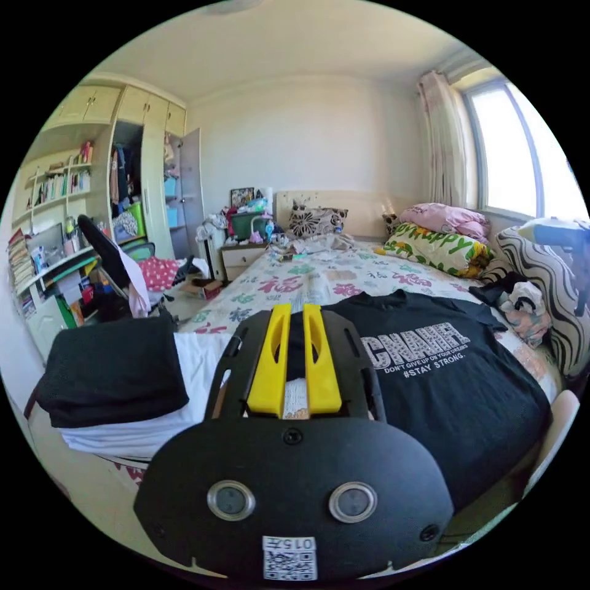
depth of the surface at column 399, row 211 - 7.5 ft.
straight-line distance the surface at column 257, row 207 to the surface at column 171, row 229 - 6.4 ft.
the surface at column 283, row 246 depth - 6.7 ft.
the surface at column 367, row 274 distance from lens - 3.8 ft.
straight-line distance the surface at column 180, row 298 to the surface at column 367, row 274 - 8.6 ft.
